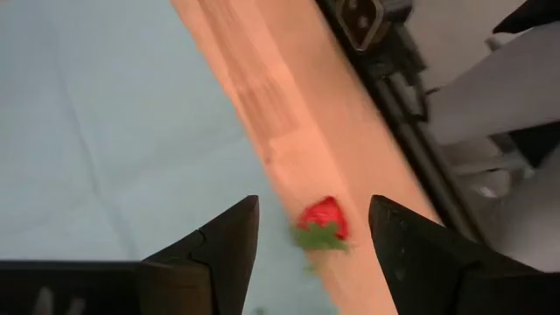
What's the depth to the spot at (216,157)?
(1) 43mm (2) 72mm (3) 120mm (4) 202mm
(4)
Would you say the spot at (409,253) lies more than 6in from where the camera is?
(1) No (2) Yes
(1)
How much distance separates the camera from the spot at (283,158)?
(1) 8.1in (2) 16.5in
(1)
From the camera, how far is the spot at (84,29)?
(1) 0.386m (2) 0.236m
(2)
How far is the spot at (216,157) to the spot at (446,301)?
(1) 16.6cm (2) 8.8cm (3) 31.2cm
(1)
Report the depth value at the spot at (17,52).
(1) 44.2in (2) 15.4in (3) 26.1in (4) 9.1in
(4)
